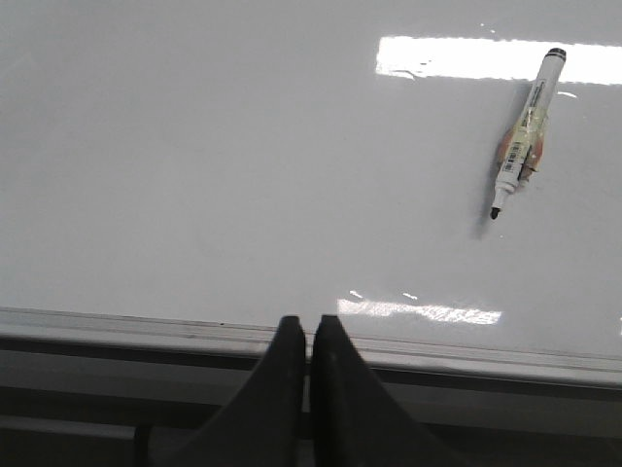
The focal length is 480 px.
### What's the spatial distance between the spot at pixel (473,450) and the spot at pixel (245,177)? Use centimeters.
28.2 centimeters

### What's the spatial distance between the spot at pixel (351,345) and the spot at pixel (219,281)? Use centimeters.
25.4 centimeters

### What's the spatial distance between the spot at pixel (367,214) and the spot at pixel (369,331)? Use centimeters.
8.3 centimeters

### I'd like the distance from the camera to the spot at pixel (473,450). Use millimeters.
387 millimeters

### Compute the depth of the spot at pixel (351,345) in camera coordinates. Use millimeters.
94 millimeters

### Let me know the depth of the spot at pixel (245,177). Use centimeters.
35.7 centimeters

